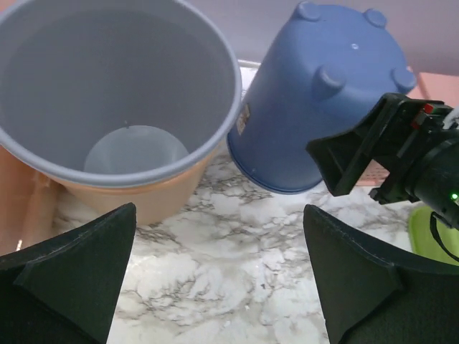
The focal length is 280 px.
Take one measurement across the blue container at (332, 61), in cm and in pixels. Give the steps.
Actual size ≈ 34.0 cm
Edges: (237, 165), (384, 17)
Apparent size = √((384 - 237)² + (165 - 17)²) = 209 px
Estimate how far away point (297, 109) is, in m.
0.38
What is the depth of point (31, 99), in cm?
30.8
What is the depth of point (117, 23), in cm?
32.4
